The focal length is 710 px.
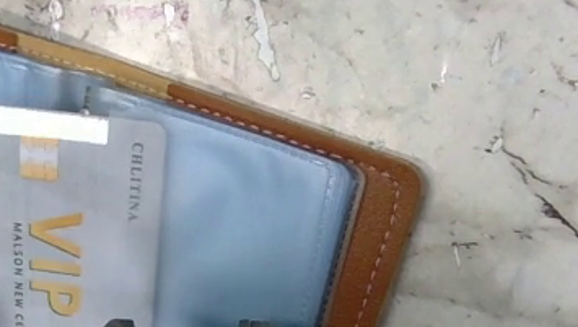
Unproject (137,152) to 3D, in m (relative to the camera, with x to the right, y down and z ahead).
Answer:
(-0.032, -0.002, 0.148)

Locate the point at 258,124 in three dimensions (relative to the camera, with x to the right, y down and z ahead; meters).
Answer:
(-0.007, -0.008, 0.144)

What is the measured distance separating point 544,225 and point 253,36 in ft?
0.217

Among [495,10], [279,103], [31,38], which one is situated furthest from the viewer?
[31,38]

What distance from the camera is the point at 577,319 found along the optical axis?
0.416ft

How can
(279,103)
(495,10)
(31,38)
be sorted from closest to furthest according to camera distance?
(495,10)
(279,103)
(31,38)

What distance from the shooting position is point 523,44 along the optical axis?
0.408 feet

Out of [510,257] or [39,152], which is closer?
[510,257]

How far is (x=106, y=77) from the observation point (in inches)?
6.26

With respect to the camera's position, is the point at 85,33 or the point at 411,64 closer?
the point at 411,64

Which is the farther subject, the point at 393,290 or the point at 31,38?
the point at 31,38

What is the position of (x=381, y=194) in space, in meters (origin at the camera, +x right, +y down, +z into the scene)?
(0.017, 0.006, 0.135)

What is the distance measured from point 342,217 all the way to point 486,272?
2.8 centimetres

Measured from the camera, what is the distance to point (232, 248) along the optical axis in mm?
144

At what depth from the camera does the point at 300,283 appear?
139 mm

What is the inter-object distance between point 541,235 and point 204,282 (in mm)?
67

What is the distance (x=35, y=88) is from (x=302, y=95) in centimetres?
6.4

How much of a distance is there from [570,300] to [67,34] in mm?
123

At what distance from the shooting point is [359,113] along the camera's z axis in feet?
0.456

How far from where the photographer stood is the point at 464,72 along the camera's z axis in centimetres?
12.9

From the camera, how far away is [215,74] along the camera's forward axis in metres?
0.152

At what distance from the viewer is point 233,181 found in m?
0.142

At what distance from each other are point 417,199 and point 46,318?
9.3 centimetres
